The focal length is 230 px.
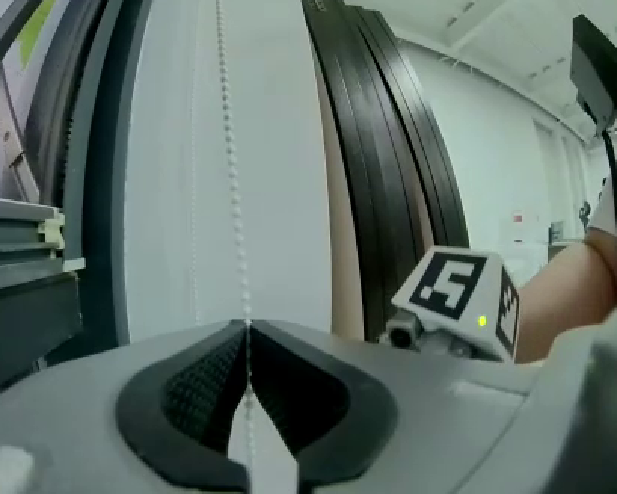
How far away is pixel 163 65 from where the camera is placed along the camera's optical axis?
0.193 m

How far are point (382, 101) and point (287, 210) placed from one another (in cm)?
44.0

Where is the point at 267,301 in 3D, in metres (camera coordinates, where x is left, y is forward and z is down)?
(0.044, 0.256, 0.062)

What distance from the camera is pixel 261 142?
243 millimetres

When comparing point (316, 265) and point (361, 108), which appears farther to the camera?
point (361, 108)

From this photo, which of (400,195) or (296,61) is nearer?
(296,61)

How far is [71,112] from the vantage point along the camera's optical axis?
11.2 centimetres

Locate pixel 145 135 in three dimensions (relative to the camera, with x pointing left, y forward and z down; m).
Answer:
(0.184, 0.196, -0.128)

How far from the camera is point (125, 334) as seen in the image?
199 millimetres

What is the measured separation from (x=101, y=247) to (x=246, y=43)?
1.047 feet

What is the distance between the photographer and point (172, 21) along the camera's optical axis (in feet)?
0.615

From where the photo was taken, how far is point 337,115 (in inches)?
12.96

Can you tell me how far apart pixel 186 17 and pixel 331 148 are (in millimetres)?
300

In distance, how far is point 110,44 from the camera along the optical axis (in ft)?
0.451

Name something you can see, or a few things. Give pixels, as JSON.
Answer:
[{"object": "bead chain", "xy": [231, 162]}]

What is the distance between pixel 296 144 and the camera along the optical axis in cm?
25.7

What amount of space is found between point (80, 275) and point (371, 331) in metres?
0.403
